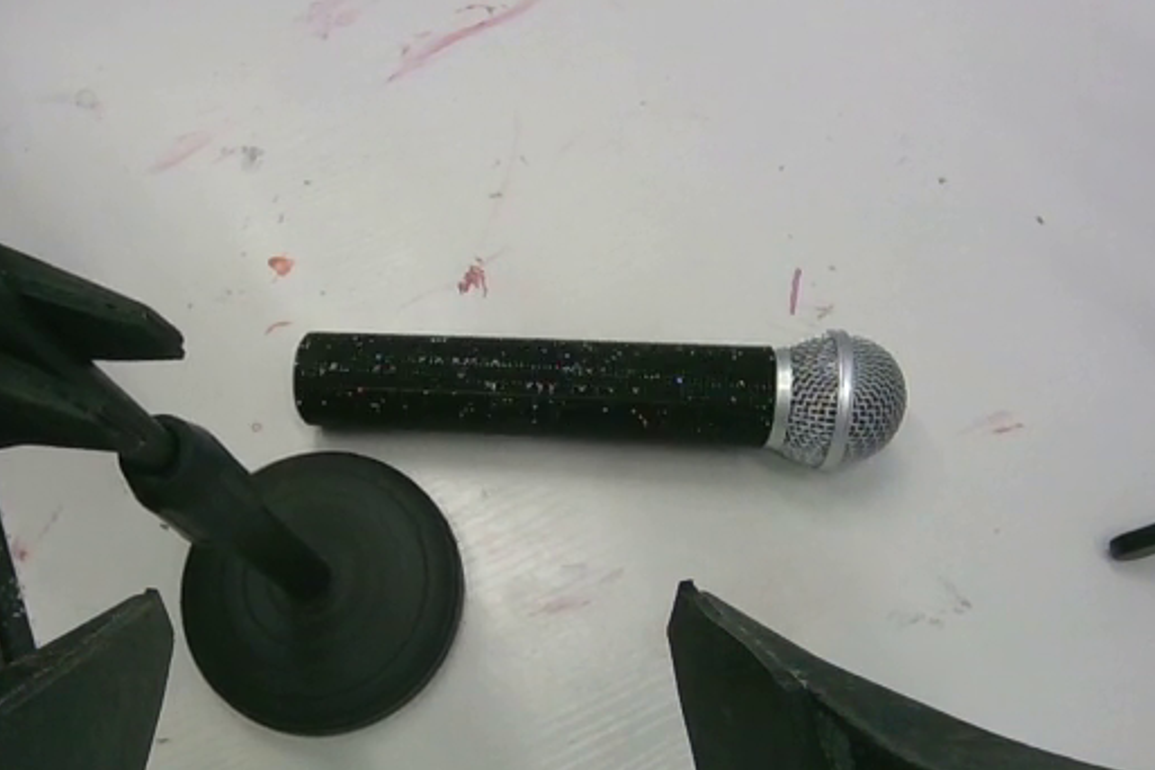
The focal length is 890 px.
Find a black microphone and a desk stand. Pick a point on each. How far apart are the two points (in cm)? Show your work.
Black microphone: pixel (539, 383), depth ≈ 33.5 cm
Desk stand: pixel (325, 600), depth ≈ 33.4 cm
Offset across the image ≈ 11.5 cm
Depth offset = 33.5 - 33.4 = 0.1 cm
Total distance = √(offset across the image² + depth offset²) = √(11.5² + 0.1²) = 11.5 cm
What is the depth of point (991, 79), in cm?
41.6
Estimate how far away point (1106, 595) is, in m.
0.318
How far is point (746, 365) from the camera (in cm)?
32.5
